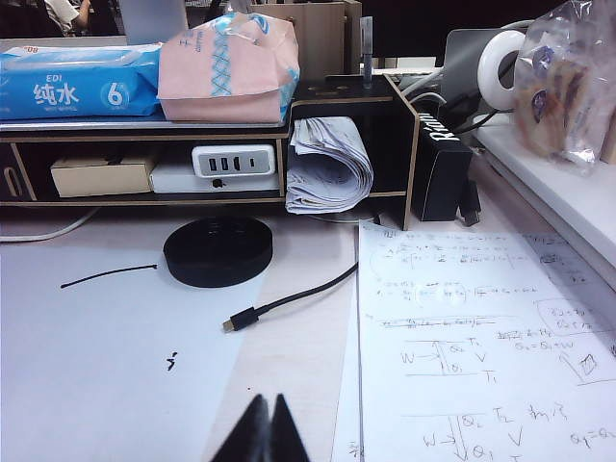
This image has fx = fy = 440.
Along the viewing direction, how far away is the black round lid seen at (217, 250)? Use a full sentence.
In this image, the depth of the black round lid seen at (217, 250) is roughly 40 centimeters.
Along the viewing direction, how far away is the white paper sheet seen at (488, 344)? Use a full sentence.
In this image, the depth of the white paper sheet seen at (488, 344) is roughly 32 centimeters.
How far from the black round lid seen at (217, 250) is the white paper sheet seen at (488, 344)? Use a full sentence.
The distance of the white paper sheet seen at (488, 344) from the black round lid seen at (217, 250) is about 24 centimeters.
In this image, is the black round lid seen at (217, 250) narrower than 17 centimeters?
Yep.
